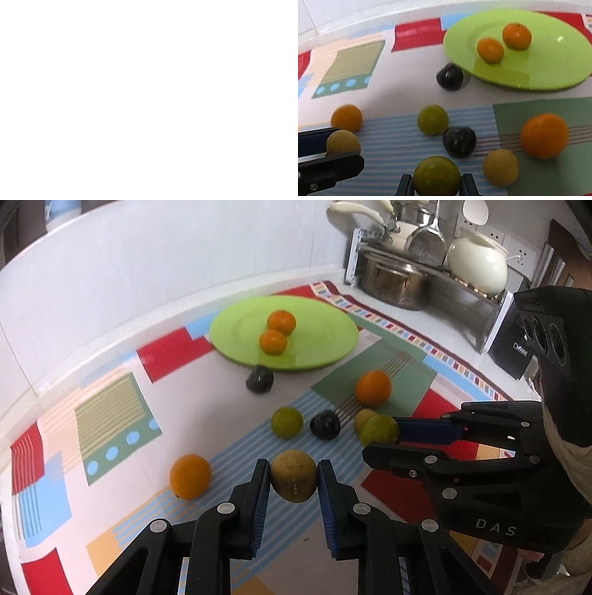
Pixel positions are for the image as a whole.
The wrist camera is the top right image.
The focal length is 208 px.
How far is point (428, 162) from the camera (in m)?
0.107
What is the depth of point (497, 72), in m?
0.220
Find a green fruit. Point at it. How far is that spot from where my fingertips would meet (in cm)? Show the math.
Where the fingertips would meet: pixel (438, 181), depth ≈ 12.9 cm
Green fruit: pixel (437, 177), depth ≈ 10.2 cm
Forward = object depth - fingertip depth = 10.2 - 12.9 = -2.7 cm
Right of the fingertips ≈ -0.1 cm
Down from the fingertips ≈ -1.0 cm
Distance = sqrt(forward^2 + right^2 + down^2) = sqrt((-2.7)^2 + (-0.1)^2 + (-1.0)^2) = 2.9 cm
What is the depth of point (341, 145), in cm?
12.6
